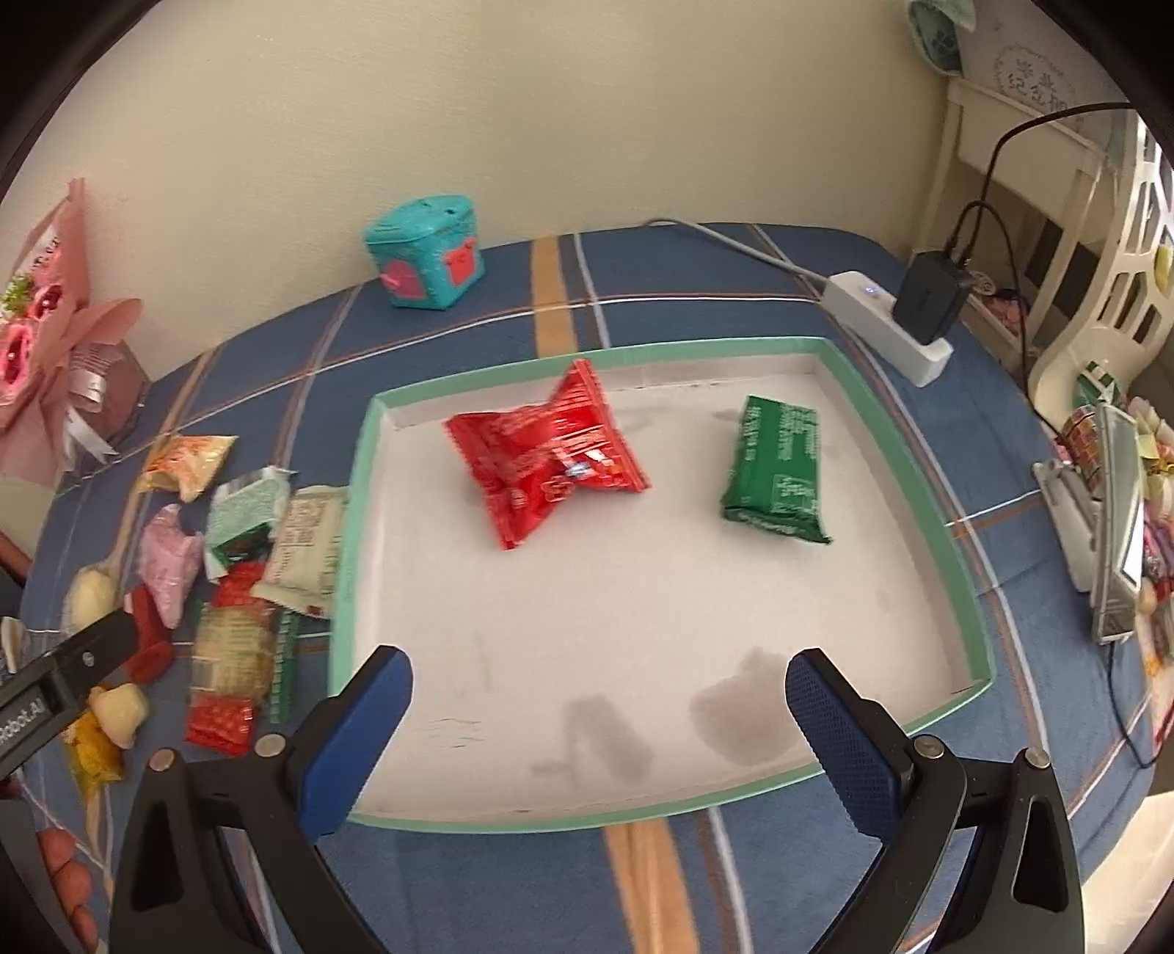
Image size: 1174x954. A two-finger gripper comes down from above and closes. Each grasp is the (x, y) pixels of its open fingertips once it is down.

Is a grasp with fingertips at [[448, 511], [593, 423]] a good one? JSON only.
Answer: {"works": false, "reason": "finger_hits_object"}

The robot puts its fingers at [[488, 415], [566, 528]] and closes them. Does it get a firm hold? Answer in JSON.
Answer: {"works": true}

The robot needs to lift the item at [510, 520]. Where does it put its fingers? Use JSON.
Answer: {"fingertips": [[448, 462], [611, 406]]}

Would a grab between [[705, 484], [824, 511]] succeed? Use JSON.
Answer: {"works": true}

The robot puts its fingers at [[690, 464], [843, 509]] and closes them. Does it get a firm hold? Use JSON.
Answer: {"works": true}

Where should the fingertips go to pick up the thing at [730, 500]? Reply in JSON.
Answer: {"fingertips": [[710, 464], [826, 492]]}

